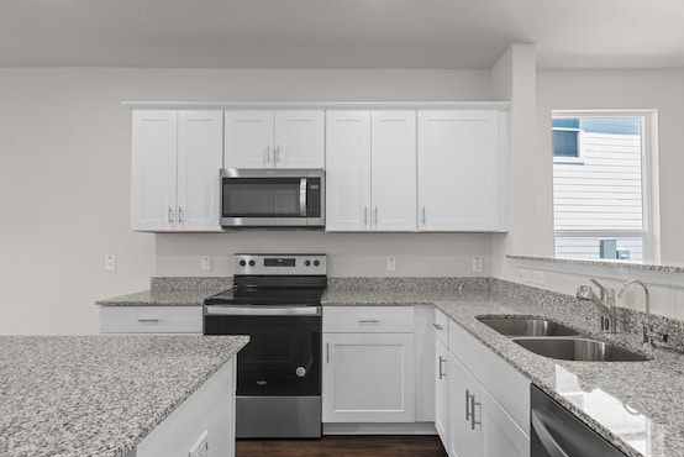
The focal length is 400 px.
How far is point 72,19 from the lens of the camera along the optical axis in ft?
8.46

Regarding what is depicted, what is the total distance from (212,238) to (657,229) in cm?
347

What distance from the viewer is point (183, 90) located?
323cm

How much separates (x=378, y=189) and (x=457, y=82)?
1156mm

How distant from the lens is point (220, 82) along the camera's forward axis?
3.23 meters

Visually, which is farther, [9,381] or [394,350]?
[394,350]

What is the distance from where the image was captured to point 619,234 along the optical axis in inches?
124

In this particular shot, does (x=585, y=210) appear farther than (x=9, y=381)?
Yes

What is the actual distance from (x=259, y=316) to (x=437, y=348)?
1.10 meters

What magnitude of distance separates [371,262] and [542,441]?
7.06ft

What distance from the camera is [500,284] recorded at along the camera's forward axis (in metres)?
2.87

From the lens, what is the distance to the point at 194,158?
285 cm

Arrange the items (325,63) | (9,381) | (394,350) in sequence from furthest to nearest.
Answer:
1. (325,63)
2. (394,350)
3. (9,381)

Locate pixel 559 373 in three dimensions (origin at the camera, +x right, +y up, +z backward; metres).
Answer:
(0.59, -0.39, -1.05)

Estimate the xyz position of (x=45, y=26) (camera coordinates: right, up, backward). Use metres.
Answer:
(-1.88, 1.28, -2.67)

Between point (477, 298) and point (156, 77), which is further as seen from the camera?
point (156, 77)

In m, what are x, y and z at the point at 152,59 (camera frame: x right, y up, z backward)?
(-1.41, 1.25, -3.09)

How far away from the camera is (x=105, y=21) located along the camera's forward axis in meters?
2.59

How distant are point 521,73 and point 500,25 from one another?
0.39 metres

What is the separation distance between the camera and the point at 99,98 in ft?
10.6

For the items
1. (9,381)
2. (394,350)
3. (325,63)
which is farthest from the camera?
(325,63)

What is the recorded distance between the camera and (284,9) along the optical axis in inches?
95.2

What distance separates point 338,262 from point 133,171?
158 centimetres
